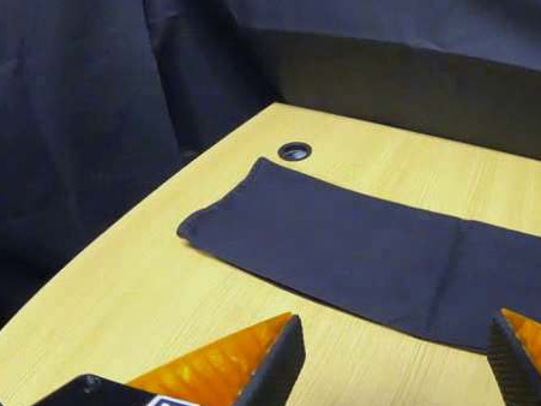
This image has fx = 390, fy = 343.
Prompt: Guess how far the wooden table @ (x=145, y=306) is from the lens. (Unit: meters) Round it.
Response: 0.40 meters

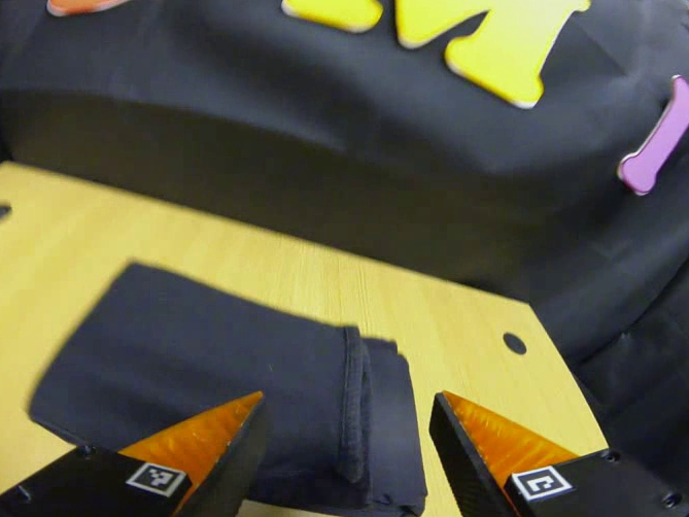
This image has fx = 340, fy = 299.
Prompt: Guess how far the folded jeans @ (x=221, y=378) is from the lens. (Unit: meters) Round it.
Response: 0.26 meters

